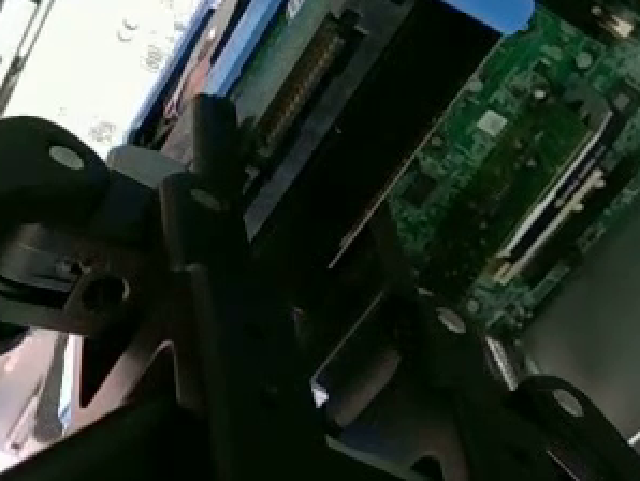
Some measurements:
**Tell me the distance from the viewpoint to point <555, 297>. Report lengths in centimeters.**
54cm

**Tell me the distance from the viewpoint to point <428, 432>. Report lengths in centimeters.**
11cm

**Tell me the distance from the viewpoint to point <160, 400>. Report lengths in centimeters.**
9cm

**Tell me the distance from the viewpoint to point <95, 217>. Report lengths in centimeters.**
11cm

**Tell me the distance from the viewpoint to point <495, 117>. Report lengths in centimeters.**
48cm

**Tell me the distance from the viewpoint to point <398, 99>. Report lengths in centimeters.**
14cm

